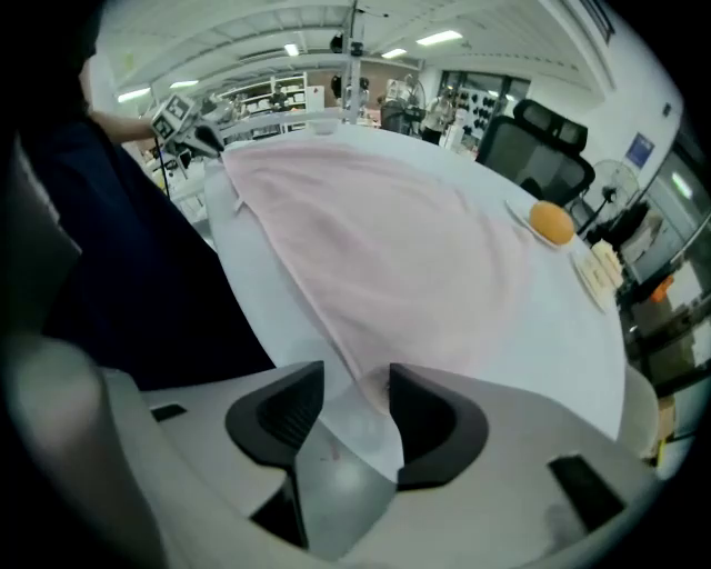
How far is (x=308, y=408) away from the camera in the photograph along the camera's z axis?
0.08 metres

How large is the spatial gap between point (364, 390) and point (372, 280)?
8.9cm

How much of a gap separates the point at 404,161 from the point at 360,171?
0.14 meters

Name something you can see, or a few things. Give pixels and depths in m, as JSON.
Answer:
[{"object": "towel", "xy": [389, 245], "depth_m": 0.172}]

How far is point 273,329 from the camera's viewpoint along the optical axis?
0.12m

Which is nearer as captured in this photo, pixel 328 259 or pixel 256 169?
pixel 328 259

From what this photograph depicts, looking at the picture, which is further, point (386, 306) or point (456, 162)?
point (456, 162)

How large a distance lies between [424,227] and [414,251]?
0.156 ft

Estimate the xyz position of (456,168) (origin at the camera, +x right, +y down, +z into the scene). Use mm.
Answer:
(252, -279, 339)

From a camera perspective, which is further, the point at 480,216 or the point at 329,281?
the point at 480,216

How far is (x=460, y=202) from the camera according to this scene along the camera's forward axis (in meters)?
0.24

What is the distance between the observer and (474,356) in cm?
11.2

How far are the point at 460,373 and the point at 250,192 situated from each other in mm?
365

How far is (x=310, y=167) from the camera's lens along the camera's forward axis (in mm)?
279

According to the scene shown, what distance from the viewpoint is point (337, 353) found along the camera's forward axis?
0.380 feet

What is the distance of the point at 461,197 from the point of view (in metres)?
0.25

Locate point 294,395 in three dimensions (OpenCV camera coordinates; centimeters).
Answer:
(-3.1, 6.0, 7.3)

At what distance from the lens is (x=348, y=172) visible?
0.875 ft
